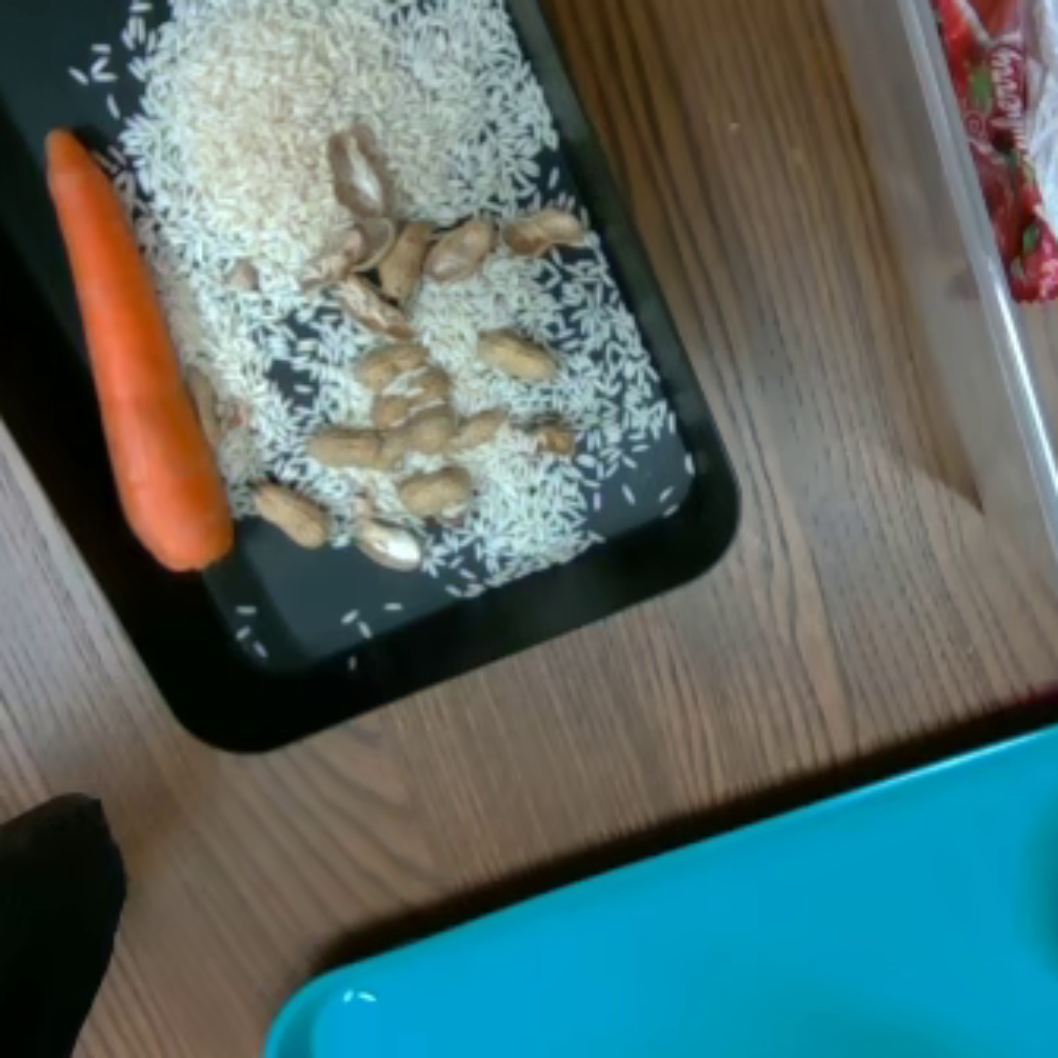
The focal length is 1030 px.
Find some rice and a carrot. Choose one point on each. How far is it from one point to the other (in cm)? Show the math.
Rice: pixel (336, 30), depth ~ 29.7 cm
Carrot: pixel (168, 487), depth ~ 30.9 cm
Offset in the image plane ~ 14.4 cm
Depth offset = 30.9 - 29.7 = 1.2 cm
Total distance = sqrt(offset in the image plane**2 + depth offset**2) = sqrt(14.4**2 + 1.2**2) = 14.4 cm
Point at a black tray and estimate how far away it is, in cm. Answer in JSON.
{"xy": [260, 683], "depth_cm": 35.0}
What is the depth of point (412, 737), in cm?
36.1
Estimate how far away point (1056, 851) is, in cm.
37.9
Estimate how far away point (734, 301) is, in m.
0.327
